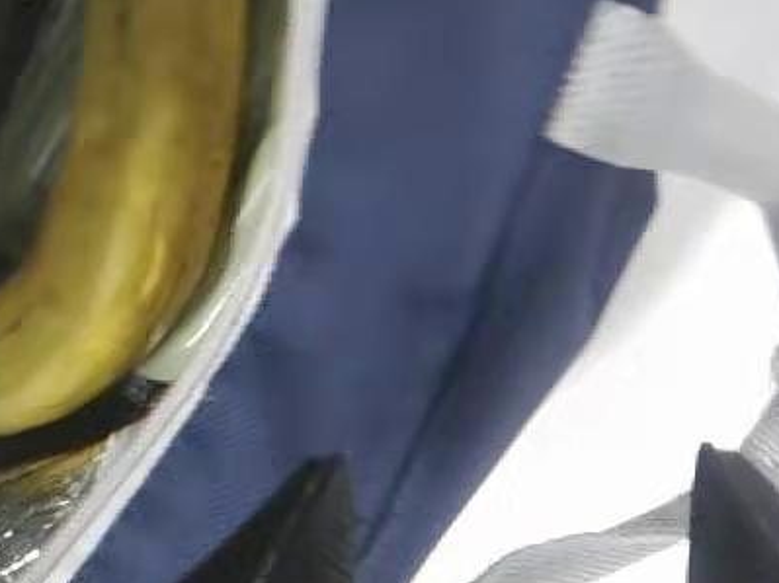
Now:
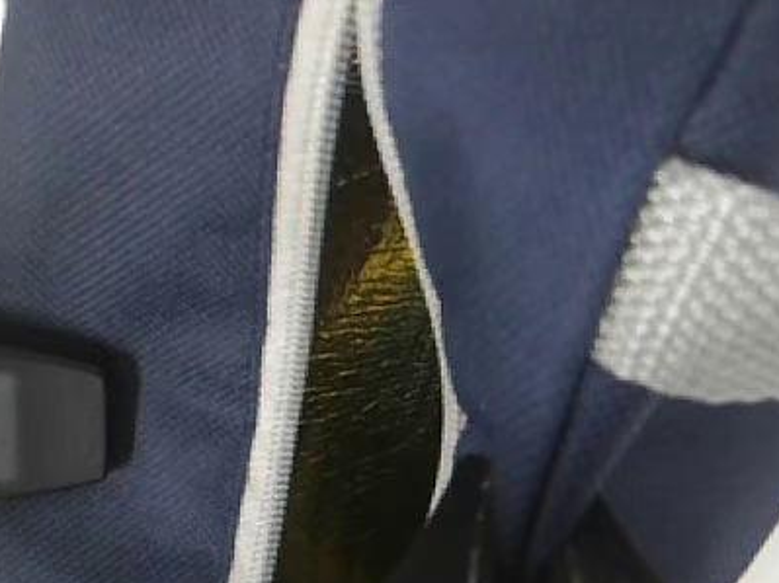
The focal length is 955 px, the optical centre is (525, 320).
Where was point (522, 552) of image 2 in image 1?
on the gripper
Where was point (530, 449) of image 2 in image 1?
moved
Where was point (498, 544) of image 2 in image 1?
on the gripper
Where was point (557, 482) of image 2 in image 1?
on the gripper
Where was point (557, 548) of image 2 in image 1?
on the gripper
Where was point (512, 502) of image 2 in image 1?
on the gripper
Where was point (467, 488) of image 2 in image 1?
on the gripper
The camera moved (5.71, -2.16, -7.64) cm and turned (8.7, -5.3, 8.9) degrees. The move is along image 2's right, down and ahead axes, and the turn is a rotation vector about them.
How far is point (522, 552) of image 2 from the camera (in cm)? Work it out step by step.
Match in image 1: it moves with the camera, so can't triangulate
Estimated depth ≈ 9.8 cm
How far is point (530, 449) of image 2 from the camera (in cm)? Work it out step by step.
Match in image 1: it moved, so can't triangulate
Estimated depth ≈ 9.7 cm
